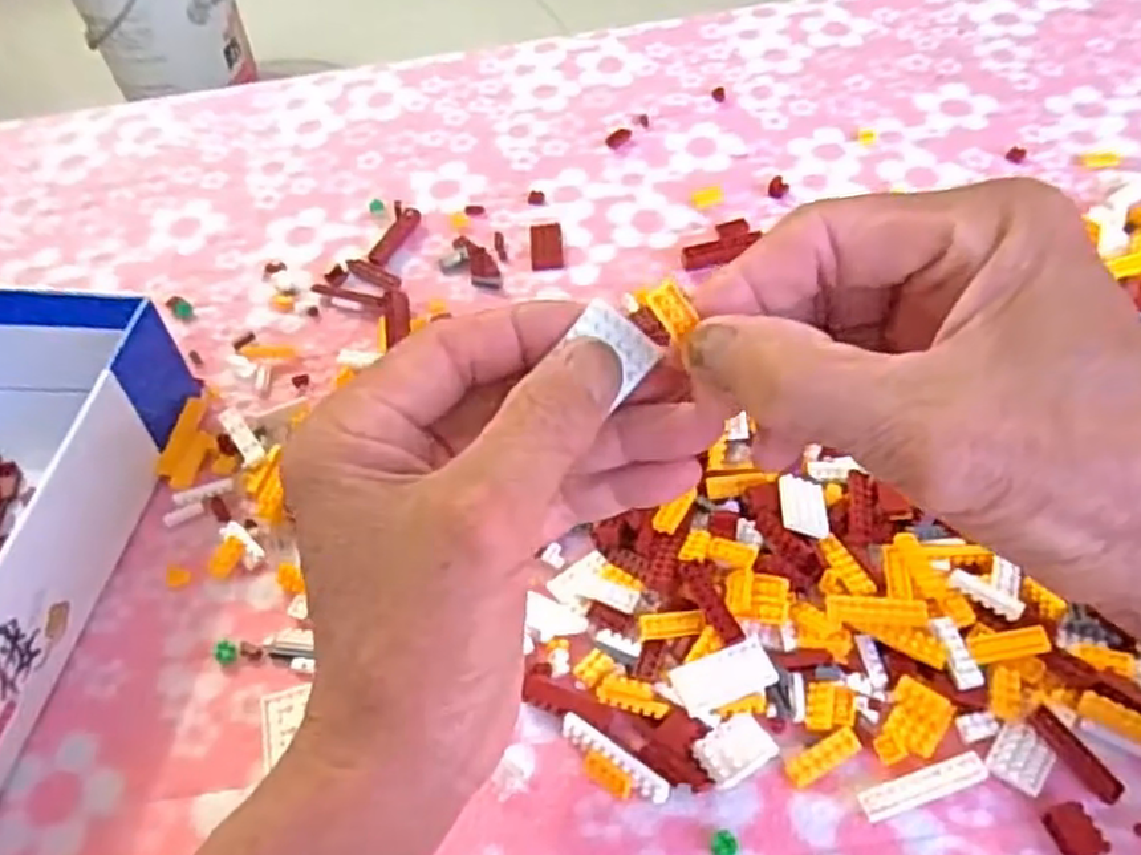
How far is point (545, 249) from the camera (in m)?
0.473
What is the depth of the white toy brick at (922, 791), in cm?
28.8
